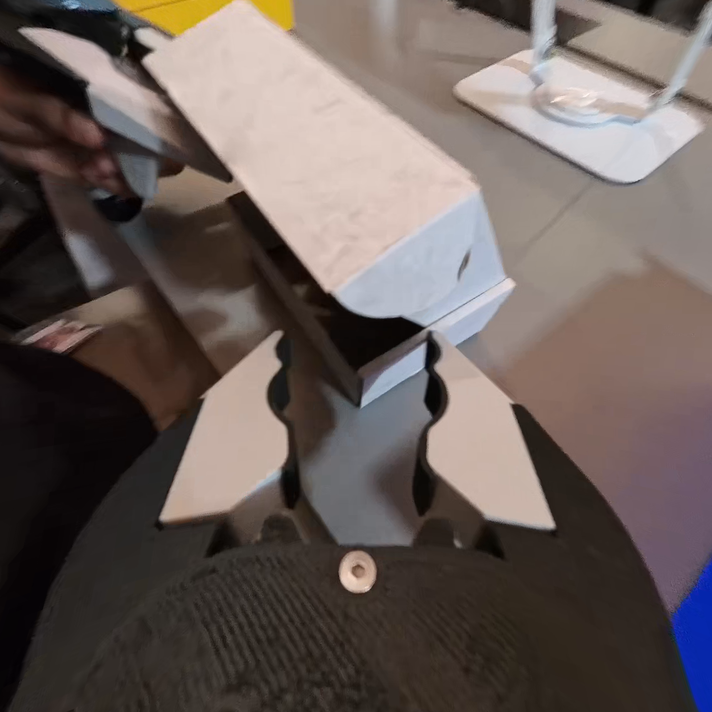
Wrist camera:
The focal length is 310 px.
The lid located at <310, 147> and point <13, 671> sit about 10.2 inches from each other.
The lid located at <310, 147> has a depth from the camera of 4.1 inches.
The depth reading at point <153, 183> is 7.1 inches.
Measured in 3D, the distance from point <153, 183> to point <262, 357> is 5.9 inches.
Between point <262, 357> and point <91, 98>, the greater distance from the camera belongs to point <91, 98>.
